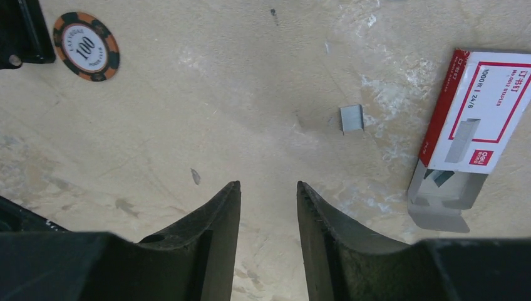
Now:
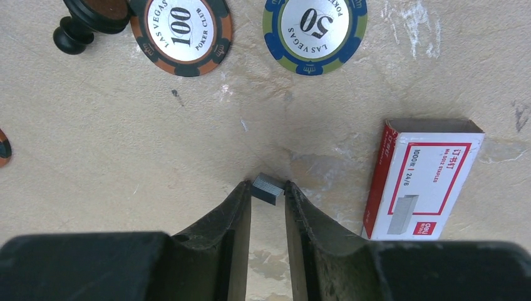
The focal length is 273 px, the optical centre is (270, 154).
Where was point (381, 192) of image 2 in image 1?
[445, 116]
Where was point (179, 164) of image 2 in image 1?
[261, 84]
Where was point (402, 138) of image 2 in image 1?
[473, 57]
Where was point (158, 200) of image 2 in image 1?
[234, 122]
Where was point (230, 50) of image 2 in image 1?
out of view
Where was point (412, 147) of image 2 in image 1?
[482, 67]
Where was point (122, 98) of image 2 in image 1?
[226, 15]
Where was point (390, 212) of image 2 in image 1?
[451, 137]
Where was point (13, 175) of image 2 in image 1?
[114, 88]
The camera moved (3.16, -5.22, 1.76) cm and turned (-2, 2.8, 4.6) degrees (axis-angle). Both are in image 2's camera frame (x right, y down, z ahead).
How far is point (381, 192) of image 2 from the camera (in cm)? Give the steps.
In image 1: (445, 116)
Lens distortion: small
Without the rotation = (445, 116) rotated by (2, -2.8, -4.6) degrees = (424, 94)
Shift in y = 94 - 192 = -98 px
Pixels from centre = 94 - 154 = -60 px
Depth = (focal length · move down - pixels from centre · move ahead) / shift = (273 · (-5.22) - (-60) · 1.76) / (-98) = (-1425.06 - (-105.6)) / (-98) = -1319.46 / (-98) = 13.5 cm
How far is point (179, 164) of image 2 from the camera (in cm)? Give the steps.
In image 1: (261, 84)
Lens distortion: small
Without the rotation = (261, 84) rotated by (2, -2.8, -4.6) degrees = (241, 75)
Shift in y = 75 - 164 = -89 px
Pixels from centre = 75 - 154 = -79 px
Depth = (focal length · move down - pixels from centre · move ahead) / shift = (273 · (-5.22) - (-79) · 1.76) / (-89) = (-1425.06 - (-139.04)) / (-89) = -1286.02 / (-89) = 14.4 cm
